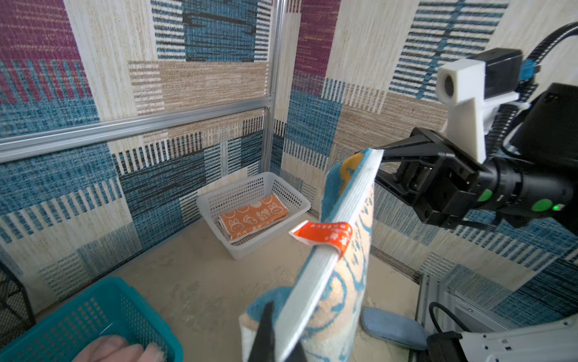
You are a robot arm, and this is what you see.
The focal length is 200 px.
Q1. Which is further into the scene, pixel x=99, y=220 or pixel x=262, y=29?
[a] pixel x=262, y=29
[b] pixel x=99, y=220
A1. a

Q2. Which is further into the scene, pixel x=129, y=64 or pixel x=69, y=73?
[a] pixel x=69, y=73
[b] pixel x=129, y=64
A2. b

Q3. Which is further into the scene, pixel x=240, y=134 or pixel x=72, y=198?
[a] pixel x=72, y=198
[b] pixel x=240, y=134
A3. b

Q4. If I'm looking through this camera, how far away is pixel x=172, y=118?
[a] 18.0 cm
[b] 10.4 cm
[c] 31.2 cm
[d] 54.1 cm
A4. d

